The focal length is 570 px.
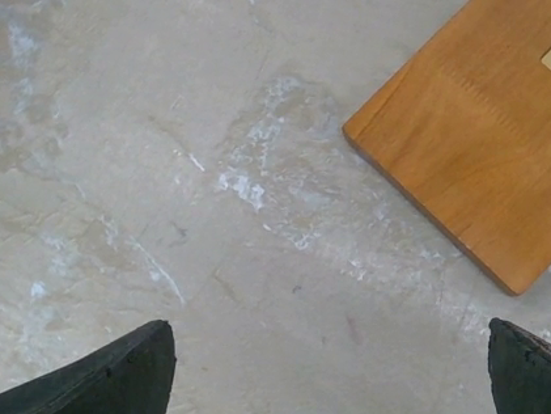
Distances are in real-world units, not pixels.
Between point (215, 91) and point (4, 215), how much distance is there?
5.44 inches

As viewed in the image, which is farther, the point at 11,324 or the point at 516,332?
the point at 11,324

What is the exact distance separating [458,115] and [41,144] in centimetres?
23.2

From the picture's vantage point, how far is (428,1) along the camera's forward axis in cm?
31.0

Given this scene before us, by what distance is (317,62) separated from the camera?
12.45 inches

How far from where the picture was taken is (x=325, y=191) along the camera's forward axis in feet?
0.99

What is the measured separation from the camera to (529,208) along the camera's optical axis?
261mm

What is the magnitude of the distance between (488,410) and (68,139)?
271mm

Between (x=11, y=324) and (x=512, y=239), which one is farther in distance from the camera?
(x=11, y=324)

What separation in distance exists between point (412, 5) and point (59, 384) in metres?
0.28

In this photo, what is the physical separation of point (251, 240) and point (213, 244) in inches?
0.82

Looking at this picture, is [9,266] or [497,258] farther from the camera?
[9,266]

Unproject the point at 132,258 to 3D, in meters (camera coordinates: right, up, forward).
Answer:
(-0.077, -0.028, 0.318)

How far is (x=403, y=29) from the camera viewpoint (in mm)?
310

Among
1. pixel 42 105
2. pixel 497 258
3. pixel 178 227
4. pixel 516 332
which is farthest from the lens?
pixel 42 105

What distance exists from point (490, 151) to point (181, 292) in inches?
6.91

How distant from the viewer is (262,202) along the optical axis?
30.9 cm

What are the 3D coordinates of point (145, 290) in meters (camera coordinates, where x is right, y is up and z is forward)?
(-0.069, -0.045, 0.314)

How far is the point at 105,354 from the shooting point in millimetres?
115

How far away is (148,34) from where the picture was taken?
1.112 ft

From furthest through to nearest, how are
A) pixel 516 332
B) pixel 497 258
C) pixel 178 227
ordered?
pixel 178 227 > pixel 497 258 > pixel 516 332

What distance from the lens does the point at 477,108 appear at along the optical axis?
27.4cm

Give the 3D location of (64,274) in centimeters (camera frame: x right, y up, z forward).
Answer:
(-11.5, -3.7, 32.4)
